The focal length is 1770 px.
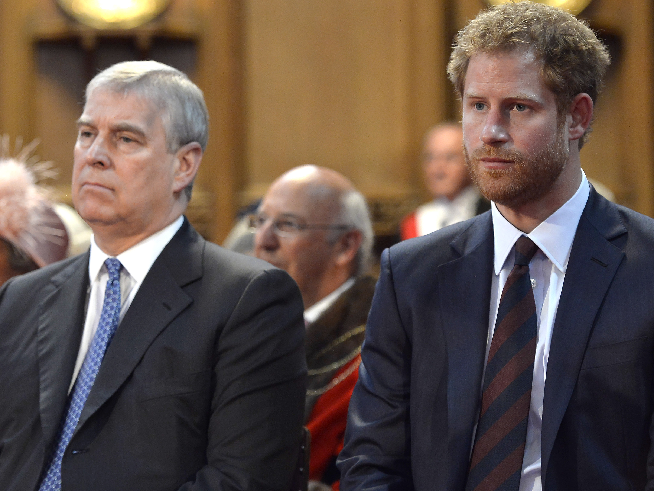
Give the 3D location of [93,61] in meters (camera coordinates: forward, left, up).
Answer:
(11.32, 1.49, 1.17)

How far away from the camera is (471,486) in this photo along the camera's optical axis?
3520 millimetres

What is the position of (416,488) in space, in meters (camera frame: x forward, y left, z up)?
(3.68, -0.19, -0.50)

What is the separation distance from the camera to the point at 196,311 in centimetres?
428

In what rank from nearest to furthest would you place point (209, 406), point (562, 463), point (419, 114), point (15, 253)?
point (562, 463)
point (209, 406)
point (15, 253)
point (419, 114)

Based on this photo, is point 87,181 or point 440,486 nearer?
point 440,486

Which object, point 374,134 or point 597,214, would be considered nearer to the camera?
point 597,214

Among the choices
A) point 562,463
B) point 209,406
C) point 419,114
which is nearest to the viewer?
point 562,463

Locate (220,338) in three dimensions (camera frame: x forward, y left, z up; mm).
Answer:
(4206, 251, -221)

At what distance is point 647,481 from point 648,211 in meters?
7.49

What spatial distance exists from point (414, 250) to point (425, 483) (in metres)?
0.58

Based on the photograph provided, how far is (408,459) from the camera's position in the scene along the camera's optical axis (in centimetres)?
381

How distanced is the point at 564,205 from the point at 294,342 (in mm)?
939

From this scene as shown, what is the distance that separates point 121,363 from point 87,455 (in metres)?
0.24

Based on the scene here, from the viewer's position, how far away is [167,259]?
449 cm

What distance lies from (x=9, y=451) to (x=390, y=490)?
1.07 metres

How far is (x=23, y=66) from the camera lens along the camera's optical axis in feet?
36.1

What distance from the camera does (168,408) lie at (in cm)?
406

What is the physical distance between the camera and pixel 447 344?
12.1ft

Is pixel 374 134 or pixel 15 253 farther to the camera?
pixel 374 134

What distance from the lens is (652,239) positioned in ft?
11.7

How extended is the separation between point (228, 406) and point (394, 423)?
46cm

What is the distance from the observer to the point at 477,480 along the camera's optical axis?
3.50 meters
